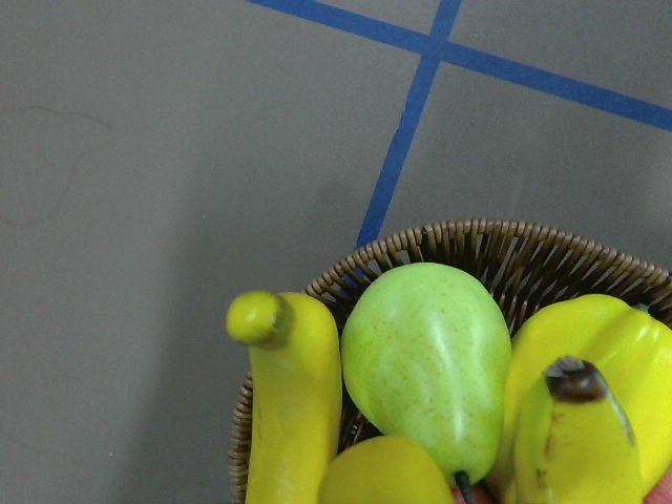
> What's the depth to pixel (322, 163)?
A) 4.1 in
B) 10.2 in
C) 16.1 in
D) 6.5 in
B
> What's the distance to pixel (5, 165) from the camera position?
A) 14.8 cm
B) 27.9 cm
B
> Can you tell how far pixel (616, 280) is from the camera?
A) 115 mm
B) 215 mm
B
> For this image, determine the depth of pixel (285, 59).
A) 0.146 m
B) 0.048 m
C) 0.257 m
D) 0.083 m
C
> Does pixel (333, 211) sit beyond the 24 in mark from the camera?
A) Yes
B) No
B
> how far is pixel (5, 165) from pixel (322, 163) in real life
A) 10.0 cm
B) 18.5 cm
B
